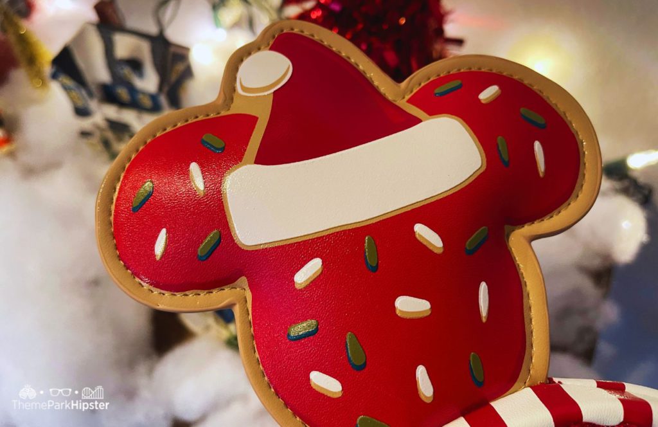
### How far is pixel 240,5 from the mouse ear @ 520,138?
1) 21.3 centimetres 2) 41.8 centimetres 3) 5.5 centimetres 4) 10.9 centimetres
4

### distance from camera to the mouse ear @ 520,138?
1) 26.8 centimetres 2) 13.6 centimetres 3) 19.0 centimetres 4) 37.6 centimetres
2

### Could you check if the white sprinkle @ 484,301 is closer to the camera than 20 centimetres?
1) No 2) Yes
2

